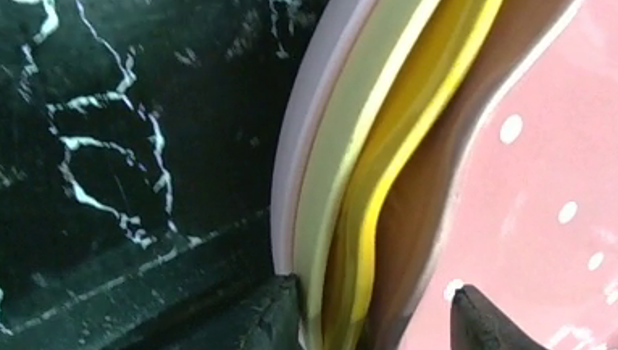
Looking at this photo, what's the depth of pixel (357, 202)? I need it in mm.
Approximately 128 mm.
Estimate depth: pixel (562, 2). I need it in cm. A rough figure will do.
Approximately 11 cm.
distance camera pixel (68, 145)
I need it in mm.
Approximately 146 mm.
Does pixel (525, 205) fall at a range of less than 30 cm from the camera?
Yes.
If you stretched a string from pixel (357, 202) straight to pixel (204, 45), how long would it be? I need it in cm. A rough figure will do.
Approximately 5 cm.
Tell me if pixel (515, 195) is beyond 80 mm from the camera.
Yes.
